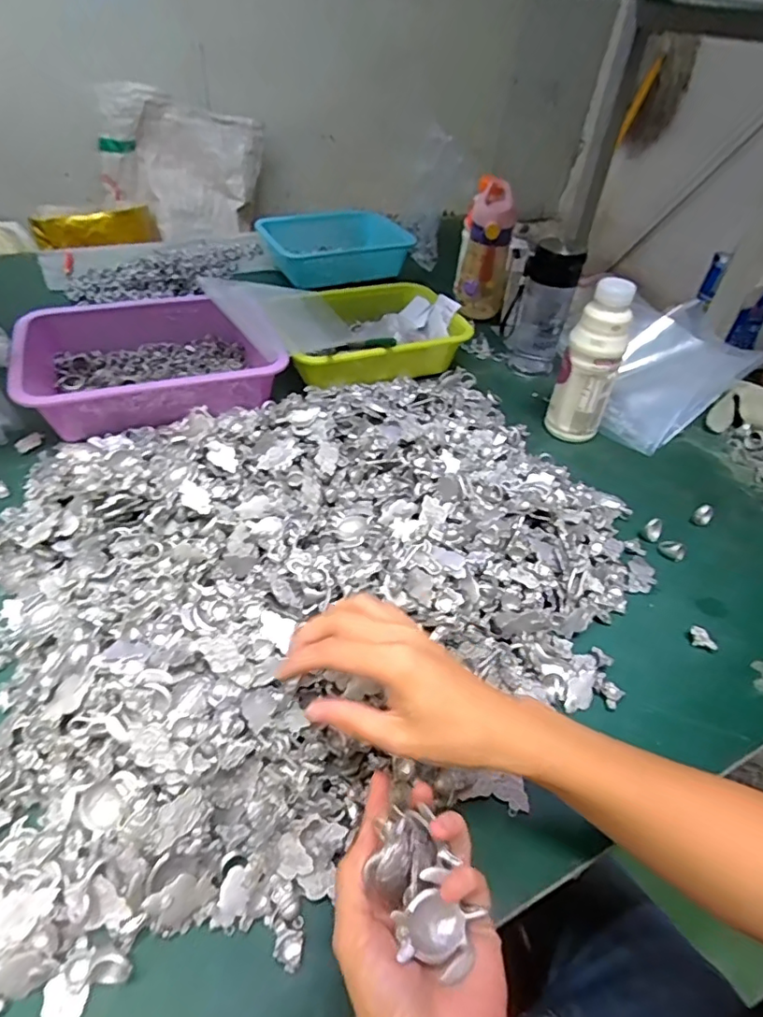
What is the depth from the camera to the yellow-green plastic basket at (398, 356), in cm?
80.3
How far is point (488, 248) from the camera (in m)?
0.885
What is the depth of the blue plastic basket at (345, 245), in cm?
103.5
